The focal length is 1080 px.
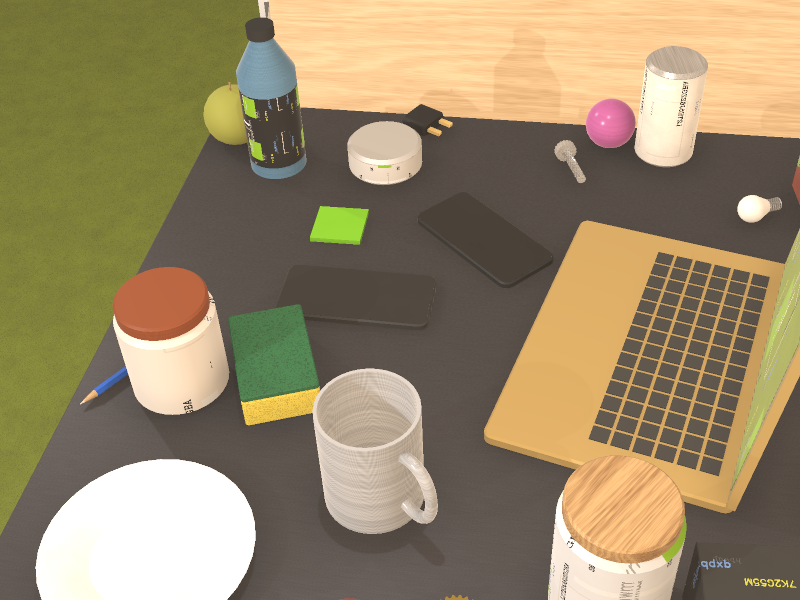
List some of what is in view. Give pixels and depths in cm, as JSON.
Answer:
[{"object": "bulb", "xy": [757, 207], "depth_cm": 112.9}, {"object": "plate", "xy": [149, 536], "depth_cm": 88.2}]

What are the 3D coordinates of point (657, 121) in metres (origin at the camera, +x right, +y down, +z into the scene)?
(0.284, -0.197, 1.187)

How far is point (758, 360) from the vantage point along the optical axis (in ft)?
3.240

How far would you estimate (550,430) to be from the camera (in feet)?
3.074

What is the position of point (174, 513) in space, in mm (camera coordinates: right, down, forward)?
(-188, 178, 898)

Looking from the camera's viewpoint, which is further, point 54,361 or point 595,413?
point 54,361

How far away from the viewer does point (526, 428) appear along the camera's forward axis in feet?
3.083

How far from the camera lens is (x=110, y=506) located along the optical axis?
90.0 cm

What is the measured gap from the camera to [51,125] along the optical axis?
3023 millimetres

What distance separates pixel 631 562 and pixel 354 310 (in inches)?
17.08

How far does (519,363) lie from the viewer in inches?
39.24

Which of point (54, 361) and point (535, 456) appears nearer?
point (535, 456)

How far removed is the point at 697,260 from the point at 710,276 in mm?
26

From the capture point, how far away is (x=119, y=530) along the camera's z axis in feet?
2.913

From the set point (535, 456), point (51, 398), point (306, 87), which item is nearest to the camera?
point (535, 456)

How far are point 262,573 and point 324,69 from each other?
3.073 feet

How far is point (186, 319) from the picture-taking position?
36.05 inches
